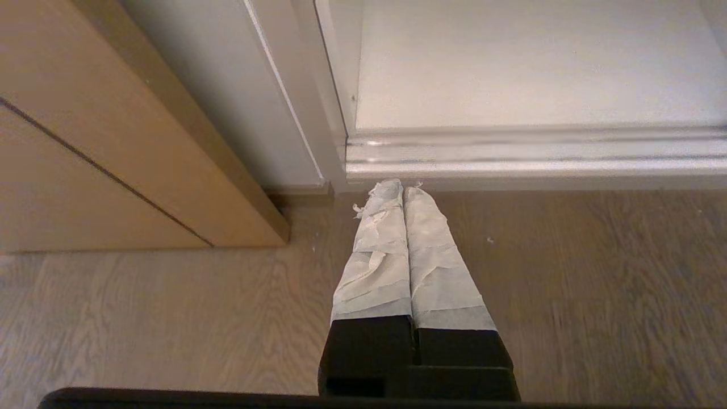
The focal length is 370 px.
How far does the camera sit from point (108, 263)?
0.72 metres

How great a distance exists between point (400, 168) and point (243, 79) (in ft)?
1.20

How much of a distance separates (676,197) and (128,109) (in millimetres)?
904

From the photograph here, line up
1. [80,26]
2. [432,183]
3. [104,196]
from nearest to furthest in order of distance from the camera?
1. [80,26]
2. [104,196]
3. [432,183]

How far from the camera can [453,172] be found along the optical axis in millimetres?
736

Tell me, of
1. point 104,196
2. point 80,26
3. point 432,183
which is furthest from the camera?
point 432,183

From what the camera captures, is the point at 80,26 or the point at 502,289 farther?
the point at 502,289

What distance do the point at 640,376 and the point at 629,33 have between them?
70.9 cm

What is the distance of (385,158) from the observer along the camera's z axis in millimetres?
755

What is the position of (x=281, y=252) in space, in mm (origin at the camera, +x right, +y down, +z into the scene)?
(-164, 83, 712)

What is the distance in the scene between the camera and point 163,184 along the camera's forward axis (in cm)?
48.3

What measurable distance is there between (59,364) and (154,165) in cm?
49.5

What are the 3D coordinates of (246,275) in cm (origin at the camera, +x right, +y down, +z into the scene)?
(-22.6, 12.5, 69.6)

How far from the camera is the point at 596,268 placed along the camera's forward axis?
2.166ft

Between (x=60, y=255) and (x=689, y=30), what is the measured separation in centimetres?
140.8

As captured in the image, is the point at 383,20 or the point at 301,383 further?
the point at 383,20

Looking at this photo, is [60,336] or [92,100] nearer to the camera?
[92,100]

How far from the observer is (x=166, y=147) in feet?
1.34

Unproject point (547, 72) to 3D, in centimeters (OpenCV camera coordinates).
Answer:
(39.0, -29.5, 78.6)

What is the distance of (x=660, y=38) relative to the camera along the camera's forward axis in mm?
792

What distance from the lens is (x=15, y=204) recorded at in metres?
0.53

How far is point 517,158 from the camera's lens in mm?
736

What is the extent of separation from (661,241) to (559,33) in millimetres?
493
